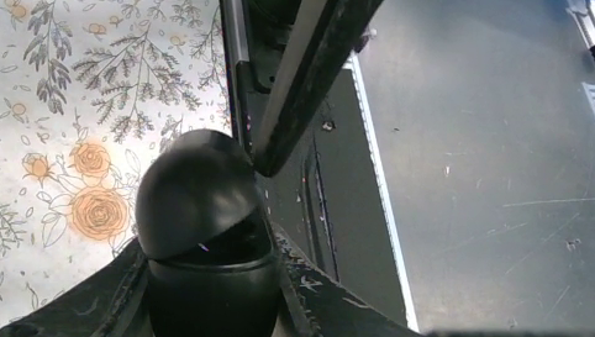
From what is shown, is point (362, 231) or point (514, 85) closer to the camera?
point (362, 231)

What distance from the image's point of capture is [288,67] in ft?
0.38

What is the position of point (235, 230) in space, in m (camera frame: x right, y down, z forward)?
(-0.011, 0.011, 0.092)

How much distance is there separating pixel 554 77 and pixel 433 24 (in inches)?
6.94

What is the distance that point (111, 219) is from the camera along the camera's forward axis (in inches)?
14.33

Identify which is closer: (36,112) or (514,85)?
(36,112)

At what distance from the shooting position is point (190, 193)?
0.292 feet

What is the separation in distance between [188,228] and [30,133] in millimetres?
327

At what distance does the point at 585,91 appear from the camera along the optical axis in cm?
70.5

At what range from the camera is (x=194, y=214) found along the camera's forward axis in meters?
0.09

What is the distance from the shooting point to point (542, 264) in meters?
0.54

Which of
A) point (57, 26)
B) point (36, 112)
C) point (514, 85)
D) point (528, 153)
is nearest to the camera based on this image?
point (36, 112)

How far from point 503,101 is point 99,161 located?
448 mm

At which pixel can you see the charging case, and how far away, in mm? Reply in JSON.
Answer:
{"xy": [196, 194], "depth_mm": 89}

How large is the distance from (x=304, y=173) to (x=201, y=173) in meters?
0.36

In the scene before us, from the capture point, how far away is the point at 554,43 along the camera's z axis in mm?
723

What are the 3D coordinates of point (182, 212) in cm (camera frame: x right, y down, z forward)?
(-2.0, 0.7, 8.8)

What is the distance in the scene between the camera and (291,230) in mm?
428
